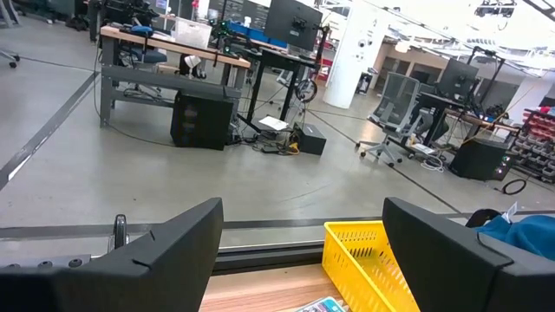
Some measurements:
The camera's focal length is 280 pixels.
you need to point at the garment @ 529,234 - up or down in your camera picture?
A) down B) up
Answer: A) down
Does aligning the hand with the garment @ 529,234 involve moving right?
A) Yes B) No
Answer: A) Yes
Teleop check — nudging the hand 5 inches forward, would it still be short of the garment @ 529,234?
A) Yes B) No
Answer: A) Yes
